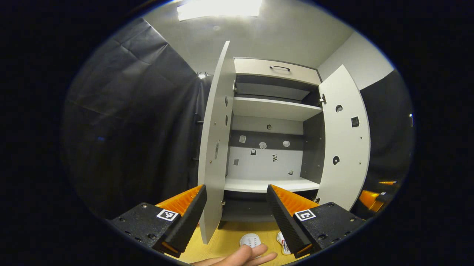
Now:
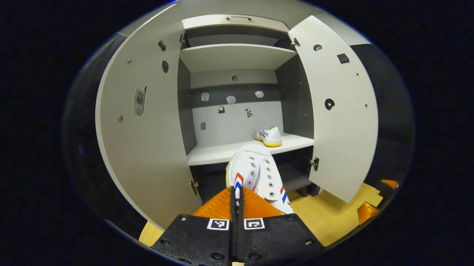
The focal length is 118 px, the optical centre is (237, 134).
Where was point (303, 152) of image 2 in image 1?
[310, 193]
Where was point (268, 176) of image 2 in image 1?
hidden
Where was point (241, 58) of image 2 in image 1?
[278, 112]
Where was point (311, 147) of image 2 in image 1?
[317, 190]
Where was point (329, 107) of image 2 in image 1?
[335, 162]
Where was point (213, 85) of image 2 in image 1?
[250, 130]
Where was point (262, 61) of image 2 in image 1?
[293, 115]
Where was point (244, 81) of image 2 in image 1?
[276, 131]
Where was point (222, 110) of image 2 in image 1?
[254, 152]
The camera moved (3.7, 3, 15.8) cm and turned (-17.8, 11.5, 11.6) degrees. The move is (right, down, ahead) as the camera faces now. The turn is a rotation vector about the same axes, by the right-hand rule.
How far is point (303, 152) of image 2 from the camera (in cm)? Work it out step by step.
In image 1: (310, 193)
Lens distortion: too large to triangulate
Depth by eye ≈ 49.2 cm
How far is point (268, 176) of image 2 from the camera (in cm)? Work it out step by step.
In image 1: hidden, so can't triangulate
Depth by eye ≈ 18.1 cm
